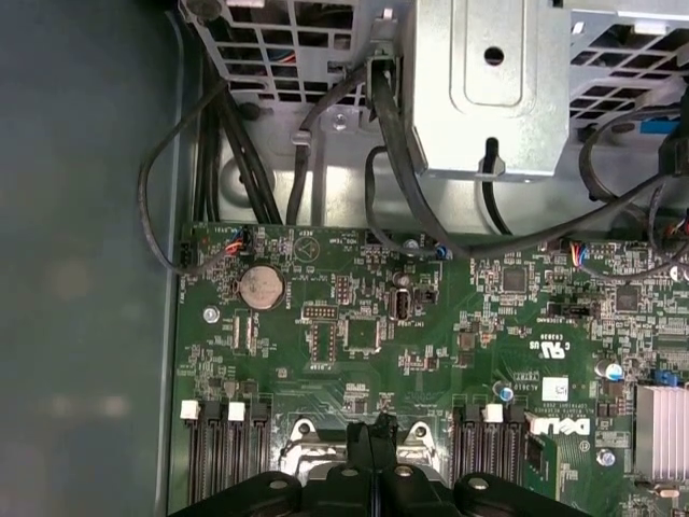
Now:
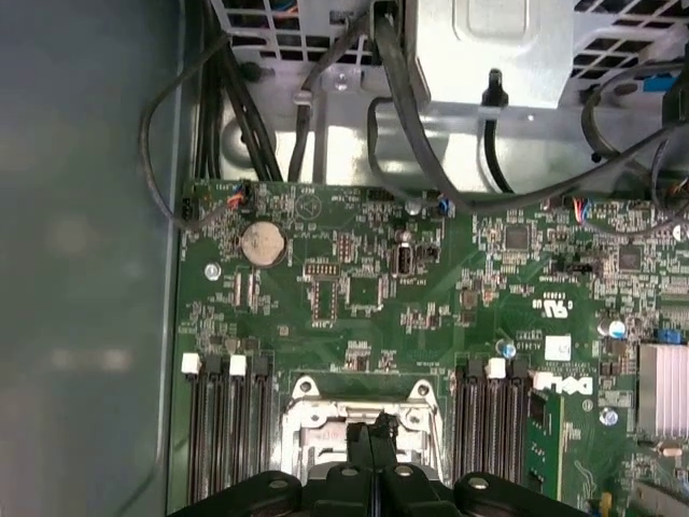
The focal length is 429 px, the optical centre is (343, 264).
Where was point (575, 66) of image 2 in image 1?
[572, 109]
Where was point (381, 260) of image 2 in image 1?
[379, 302]
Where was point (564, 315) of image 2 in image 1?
[561, 355]
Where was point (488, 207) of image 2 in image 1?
[485, 251]
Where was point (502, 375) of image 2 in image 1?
[499, 419]
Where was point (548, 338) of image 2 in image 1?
[545, 379]
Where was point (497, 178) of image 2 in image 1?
[495, 219]
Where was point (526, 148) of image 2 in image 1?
[524, 187]
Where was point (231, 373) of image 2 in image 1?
[230, 418]
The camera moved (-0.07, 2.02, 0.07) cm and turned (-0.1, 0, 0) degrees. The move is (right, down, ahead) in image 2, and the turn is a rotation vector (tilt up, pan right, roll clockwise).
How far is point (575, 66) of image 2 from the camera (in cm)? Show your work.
In image 1: (572, 109)
Lens distortion: small
Without the rotation = (572, 109) rotated by (0.1, 0, 0) degrees = (572, 108)
Shift in y = 108 − 66 = 42 px
Pixels from centre = 108 − 264 = -156 px
Depth = (focal length × move down − pixels from centre × move ahead) / shift = (429 × 2.02 − (-156) × 0.07) / 42 = (866.58 − (-10.92)) / 42 = 877.5 / 42 = 20.9 cm
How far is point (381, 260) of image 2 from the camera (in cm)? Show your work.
In image 1: (379, 302)
Lens distortion: small
Without the rotation = (379, 302) rotated by (0.1, 0, 0) degrees = (379, 301)
Shift in y = 301 − 260 = 41 px
Pixels from centre = 301 − 264 = 37 px
Depth = (focal length × move down − pixels from centre × move ahead) / shift = (429 × 2.02 − 37 × 0.07) / 41 = (866.58 − 2.59) / 41 = 863.99 / 41 = 21.1 cm
